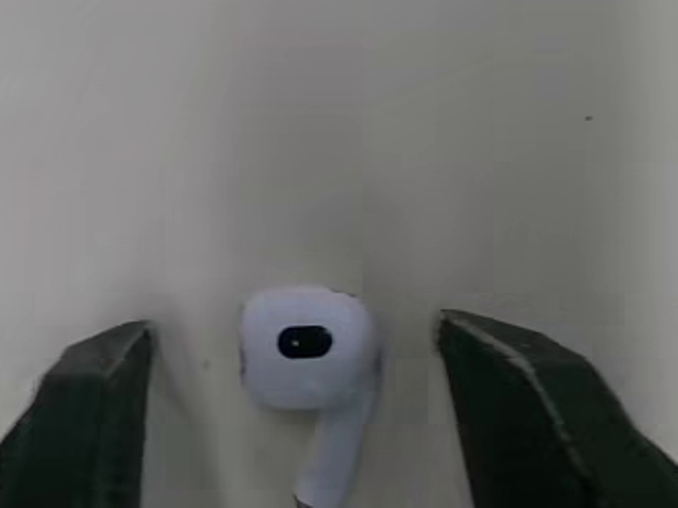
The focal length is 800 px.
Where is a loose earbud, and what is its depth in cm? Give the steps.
Pixel: (308, 363)
Opposite edges: (250, 401), (373, 401)
Size in pixels = 373 − 250 = 123 px
True size ≈ 1.6 cm
Depth = focal length × true size / size in pixels = 800 × 1.6 / 123 = 10.4 cm
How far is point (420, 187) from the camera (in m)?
0.099
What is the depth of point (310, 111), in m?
0.098
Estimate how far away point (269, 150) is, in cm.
9.9
